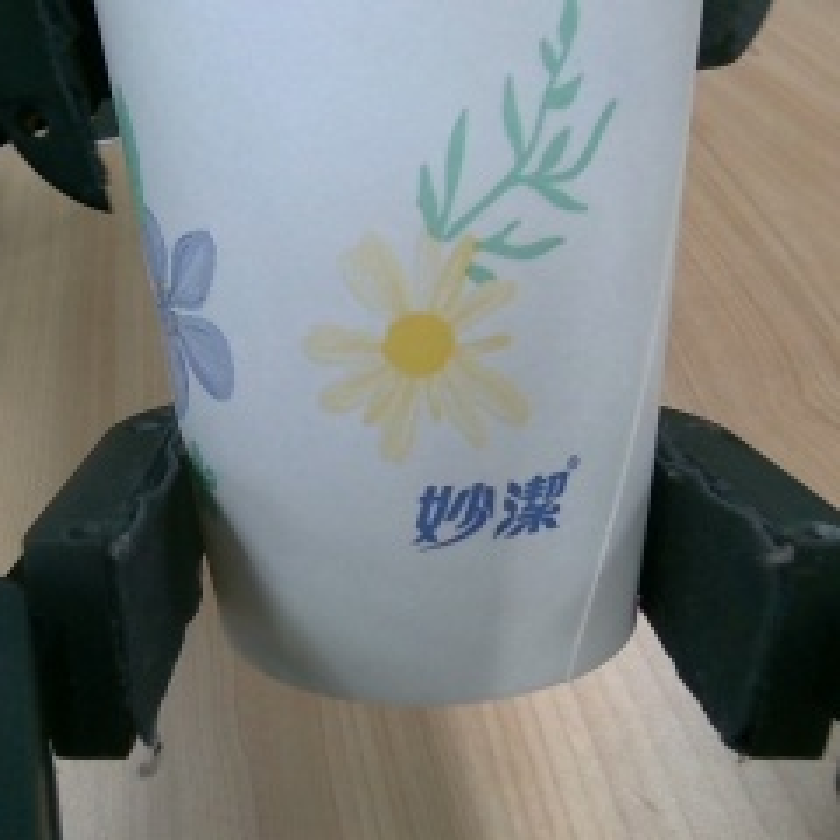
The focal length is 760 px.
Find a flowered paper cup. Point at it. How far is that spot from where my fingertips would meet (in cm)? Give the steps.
Where the fingertips would meet: at (408, 464), depth: about 11.2 cm
Flowered paper cup: at (407, 159), depth: about 6.2 cm
Ahead = object depth - fingertip depth = 6.2 - 11.2 = -5.0 cm
Right of the fingertips: about -0.4 cm
Down from the fingertips: about -2.8 cm
Distance = sqrt(ahead^2 + right^2 + down^2) = sqrt((-5.0)^2 + (-0.4)^2 + (-2.8)^2) = 5.7 cm
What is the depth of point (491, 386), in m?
0.070
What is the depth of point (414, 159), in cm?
6.2
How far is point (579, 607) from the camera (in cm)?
8.3
